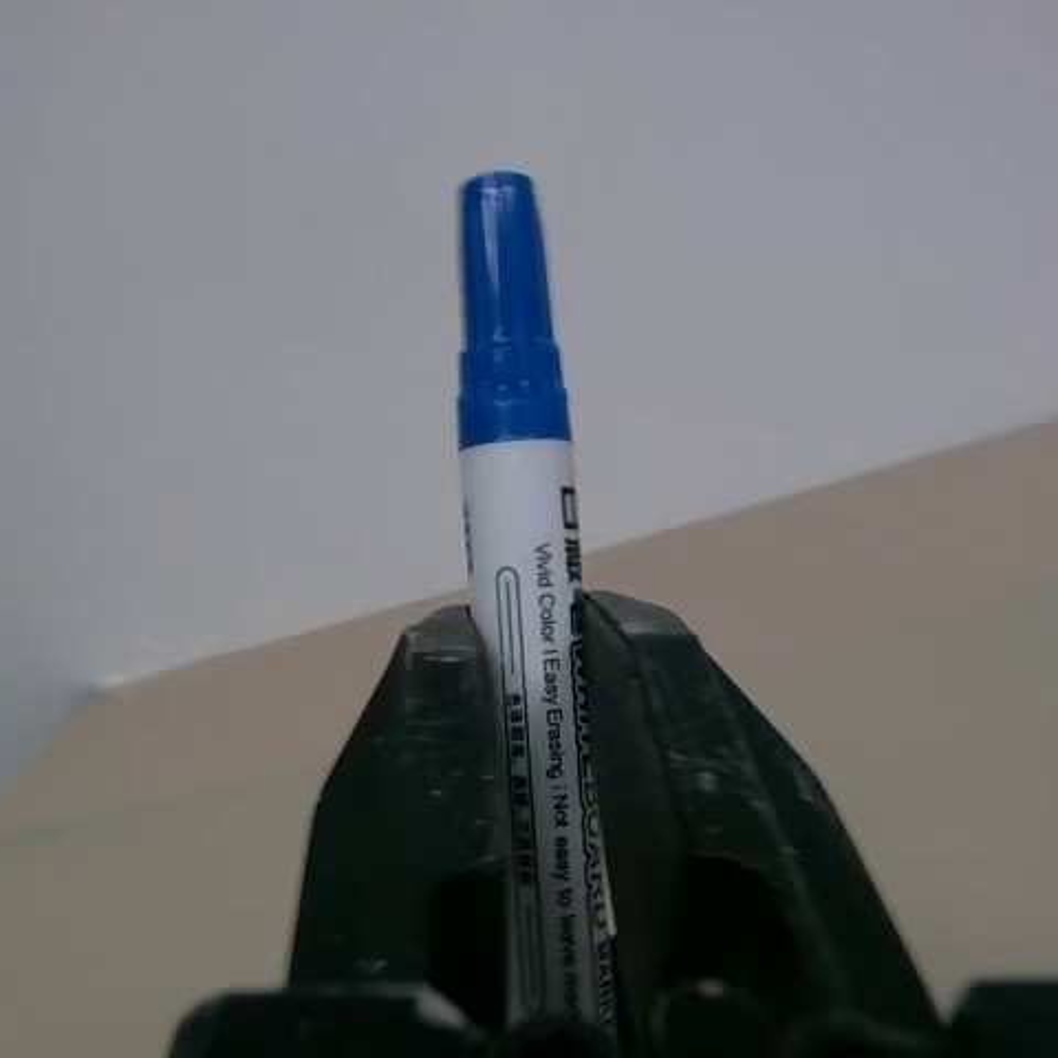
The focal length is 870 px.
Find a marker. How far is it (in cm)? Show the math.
Pixel: (516, 439)
Opposite edges: (470, 605), (580, 596)
Size in the image = √((580 - 470)² + (605 - 596)²) = 110 px
True size ≈ 1.2 cm
Depth = focal length · true size / size in the image = 870 · 1.2 / 110 = 9.5 cm
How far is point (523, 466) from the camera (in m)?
0.096
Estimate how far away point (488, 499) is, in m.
0.096
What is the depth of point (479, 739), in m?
0.069
